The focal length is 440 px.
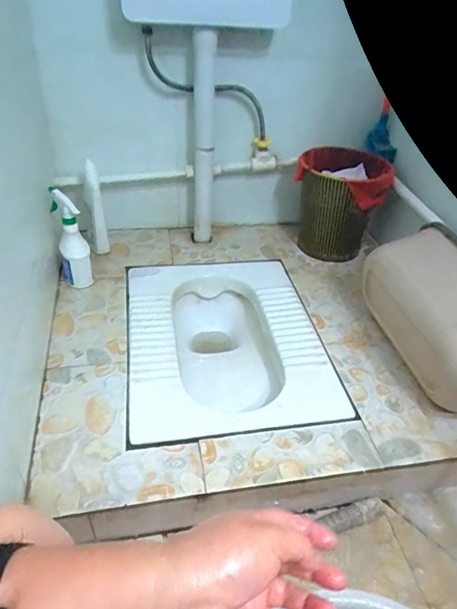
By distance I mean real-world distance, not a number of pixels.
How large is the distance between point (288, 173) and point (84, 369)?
31.22 inches

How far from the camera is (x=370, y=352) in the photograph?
95.4cm

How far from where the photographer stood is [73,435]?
29.14 inches

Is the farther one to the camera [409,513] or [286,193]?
[286,193]

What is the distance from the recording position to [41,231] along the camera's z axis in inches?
39.11

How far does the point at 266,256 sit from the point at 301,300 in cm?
22.0

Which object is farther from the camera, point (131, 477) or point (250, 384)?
point (250, 384)

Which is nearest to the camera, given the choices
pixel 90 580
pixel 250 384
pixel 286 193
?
pixel 90 580

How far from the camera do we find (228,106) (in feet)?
3.606

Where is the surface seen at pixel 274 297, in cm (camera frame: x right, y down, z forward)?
(11.4, -1.9, 108.9)

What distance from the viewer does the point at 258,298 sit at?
1080 mm

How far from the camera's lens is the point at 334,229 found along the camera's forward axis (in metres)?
1.158

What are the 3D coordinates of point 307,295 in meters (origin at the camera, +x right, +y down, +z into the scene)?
(0.198, -0.022, 1.100)

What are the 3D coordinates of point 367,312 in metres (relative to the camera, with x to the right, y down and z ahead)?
(0.335, 0.020, 1.058)

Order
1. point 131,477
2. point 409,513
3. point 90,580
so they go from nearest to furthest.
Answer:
point 90,580
point 131,477
point 409,513

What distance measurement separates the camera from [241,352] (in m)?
1.099

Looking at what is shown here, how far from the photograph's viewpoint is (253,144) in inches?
46.04

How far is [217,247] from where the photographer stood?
1269 millimetres

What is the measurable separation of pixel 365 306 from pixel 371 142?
0.482 m

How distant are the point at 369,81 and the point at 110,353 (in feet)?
3.154

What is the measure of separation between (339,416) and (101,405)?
43.7 centimetres

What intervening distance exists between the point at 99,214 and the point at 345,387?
726 millimetres

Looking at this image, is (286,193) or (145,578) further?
(286,193)
